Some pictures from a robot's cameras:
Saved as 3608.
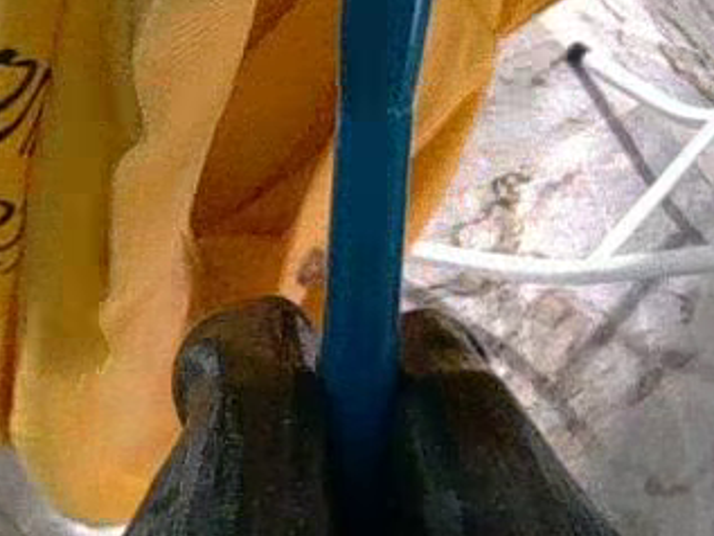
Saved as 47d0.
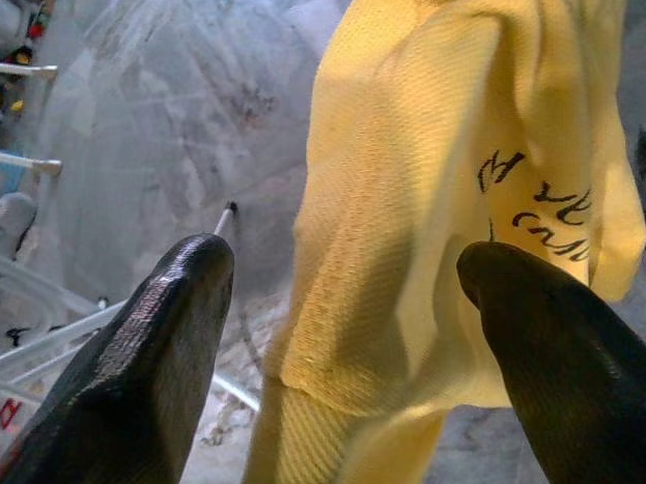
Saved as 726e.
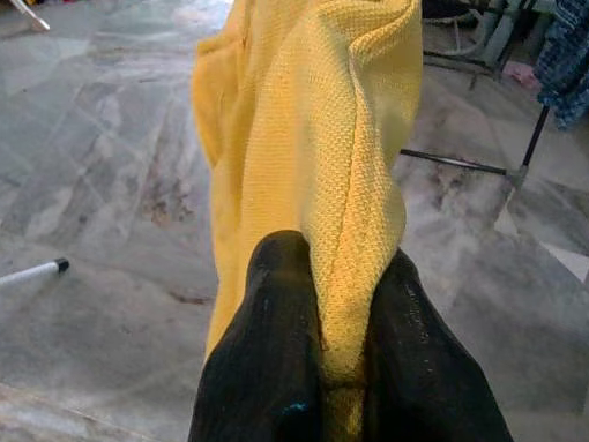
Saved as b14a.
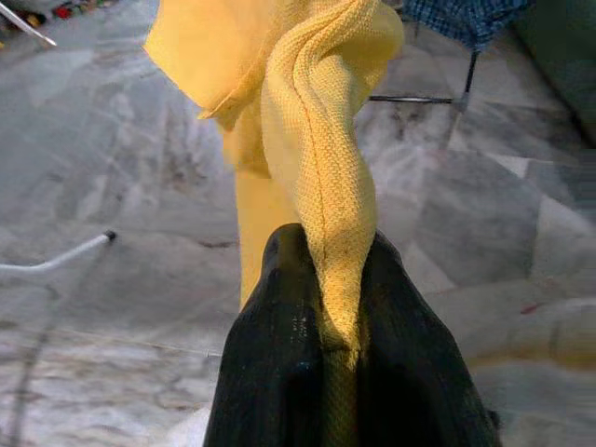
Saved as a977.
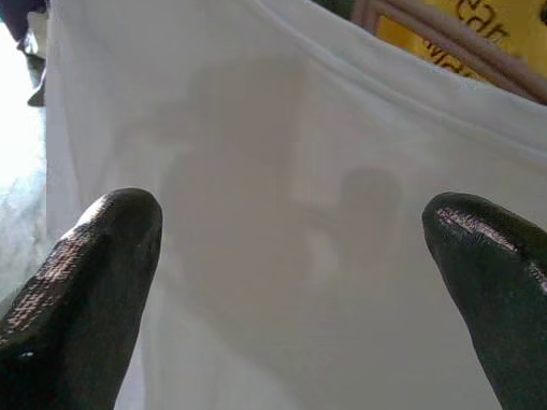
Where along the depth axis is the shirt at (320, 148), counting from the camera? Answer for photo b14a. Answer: Maybe 2.8 inches.
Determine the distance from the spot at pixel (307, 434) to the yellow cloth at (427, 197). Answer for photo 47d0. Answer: It comes to 2.0 inches.
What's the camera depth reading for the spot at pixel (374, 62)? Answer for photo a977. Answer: That's 5.7 inches.
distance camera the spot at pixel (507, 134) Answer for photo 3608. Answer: It's 43.3 inches away.
